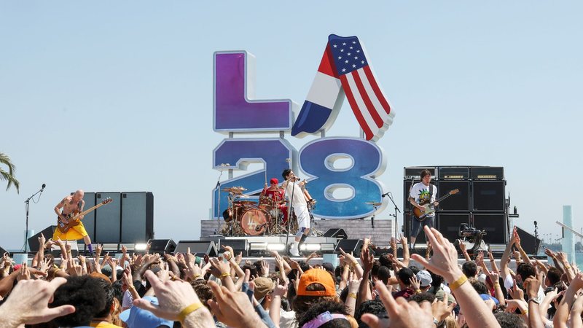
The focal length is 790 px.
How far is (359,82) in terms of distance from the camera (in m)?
25.8

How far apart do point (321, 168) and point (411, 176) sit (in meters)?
6.38

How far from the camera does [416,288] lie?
5898mm

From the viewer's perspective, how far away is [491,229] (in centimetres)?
1967

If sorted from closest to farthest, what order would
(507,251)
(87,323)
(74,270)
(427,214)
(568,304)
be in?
(87,323)
(568,304)
(74,270)
(507,251)
(427,214)

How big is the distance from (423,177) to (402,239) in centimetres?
833

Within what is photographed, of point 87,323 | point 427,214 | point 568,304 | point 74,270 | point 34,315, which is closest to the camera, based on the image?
point 34,315

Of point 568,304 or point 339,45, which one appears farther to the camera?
point 339,45

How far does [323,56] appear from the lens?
26359 millimetres

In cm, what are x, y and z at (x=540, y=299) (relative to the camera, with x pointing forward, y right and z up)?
(650, 204, -111)

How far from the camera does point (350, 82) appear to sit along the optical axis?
84.7ft

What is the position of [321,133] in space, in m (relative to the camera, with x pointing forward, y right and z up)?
(26.30, 1.00, 1.03)

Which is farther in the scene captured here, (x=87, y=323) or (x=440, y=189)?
(x=440, y=189)

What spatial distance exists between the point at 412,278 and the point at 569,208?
52.2 feet

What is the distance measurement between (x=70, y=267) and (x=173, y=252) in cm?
1047

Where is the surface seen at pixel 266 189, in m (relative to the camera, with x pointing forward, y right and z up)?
(20.28, -0.64, -0.66)

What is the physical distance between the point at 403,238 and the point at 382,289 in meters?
6.23

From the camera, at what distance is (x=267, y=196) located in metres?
20.2

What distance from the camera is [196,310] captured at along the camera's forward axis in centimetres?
229

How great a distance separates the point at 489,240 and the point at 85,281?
1722cm

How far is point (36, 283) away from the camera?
95.9 inches

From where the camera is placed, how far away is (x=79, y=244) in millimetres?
21547

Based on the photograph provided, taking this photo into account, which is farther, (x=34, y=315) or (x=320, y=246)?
(x=320, y=246)
